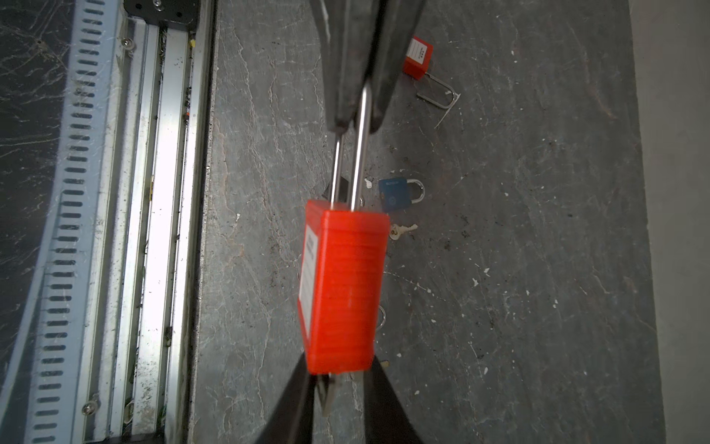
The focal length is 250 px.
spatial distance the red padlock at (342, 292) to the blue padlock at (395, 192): 26 centimeters
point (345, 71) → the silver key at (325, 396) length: 8 centimeters
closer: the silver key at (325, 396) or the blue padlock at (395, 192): the silver key
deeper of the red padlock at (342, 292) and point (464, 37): point (464, 37)
